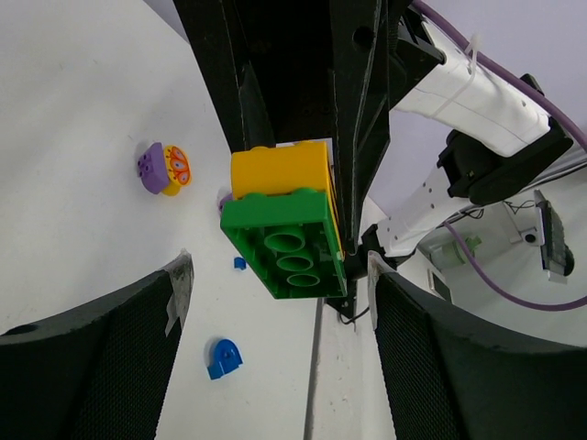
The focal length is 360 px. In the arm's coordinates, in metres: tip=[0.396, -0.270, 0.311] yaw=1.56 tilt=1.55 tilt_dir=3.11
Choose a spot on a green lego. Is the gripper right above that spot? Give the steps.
Green lego: at (289, 243)
Where the gripper would land: (278, 264)
Gap right in the image ≈ -0.018 m (measured parallel to the ground, though from here the point appears right of the landing spot)
Gap up in the image ≈ -0.010 m (measured parallel to the ground, though from here the point appears above the landing spot)
Image right, in the arm's axes = (cos(yaw), sin(yaw)) = (cos(1.56), sin(1.56)) = (0.011, 1.000)
Image up, in the arm's axes = (-sin(yaw), cos(yaw)) = (-1.000, 0.011)
Move = gap right × image right + gap up × image up = -0.018 × (0.011, 1.000) + (-0.010) × (-1.000, 0.011) = (0.010, -0.018) m
Target = tip + move = (0.396, -0.270) + (0.010, -0.018) = (0.406, -0.288) m
Distance to move = √(0.010² + (-0.018)²) = 0.021 m
Lined up (within 0.02 m)? 0.021 ≥ 0.02, so no
